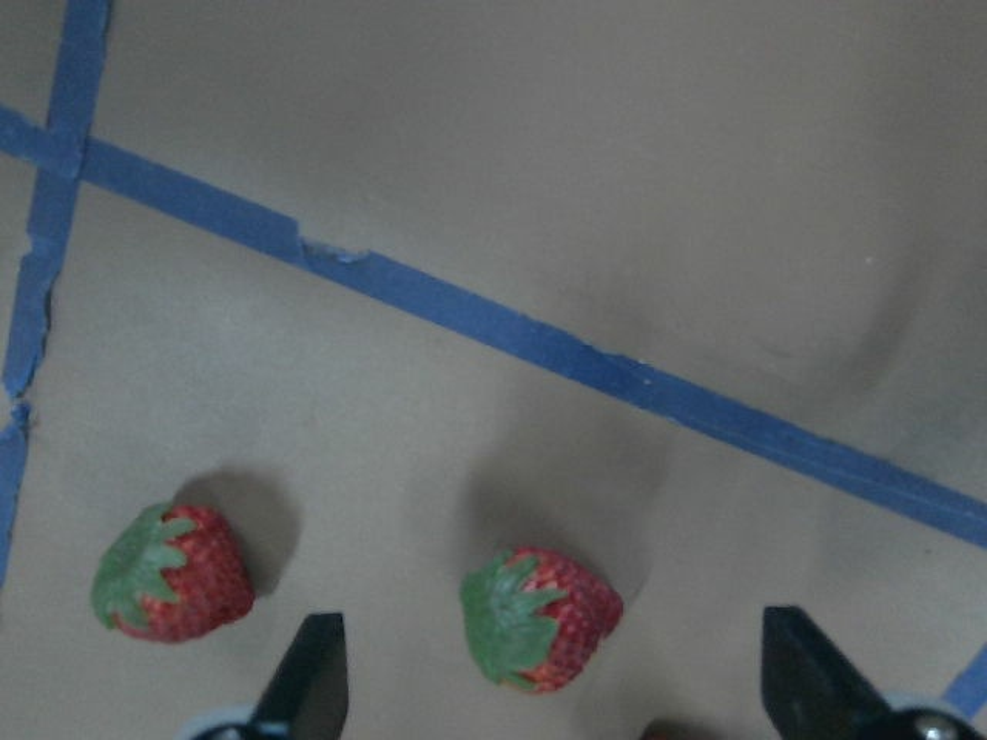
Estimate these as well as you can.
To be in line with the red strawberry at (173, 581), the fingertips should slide 8 centimetres to the left.
